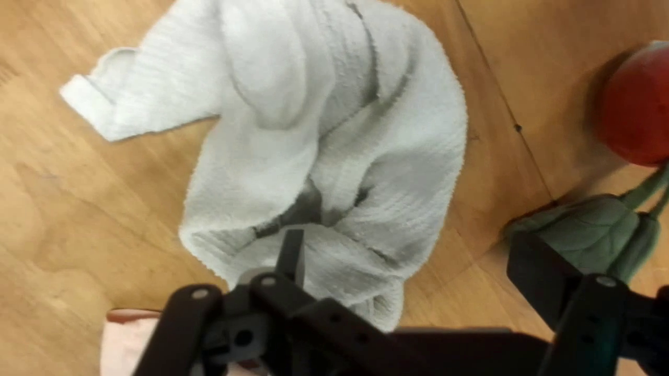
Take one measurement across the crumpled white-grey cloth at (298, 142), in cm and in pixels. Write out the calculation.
Physical size ≈ 21.4 cm
Opposite edges: (69, 80), (454, 185)
Apparent size = sqrt((454 - 69)^2 + (185 - 80)^2) = 399 px
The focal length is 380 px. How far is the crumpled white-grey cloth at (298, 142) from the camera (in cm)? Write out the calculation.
Distance = focal length * physical size / apparent size = 380 * 21.4 / 399 = 20.4 cm
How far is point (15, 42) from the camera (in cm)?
19.5
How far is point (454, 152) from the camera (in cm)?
21.0
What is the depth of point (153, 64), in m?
0.193
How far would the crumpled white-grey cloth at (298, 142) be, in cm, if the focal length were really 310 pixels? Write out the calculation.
Distance = focal length * physical size / apparent size = 310 * 21.4 / 399 = 16.6 cm
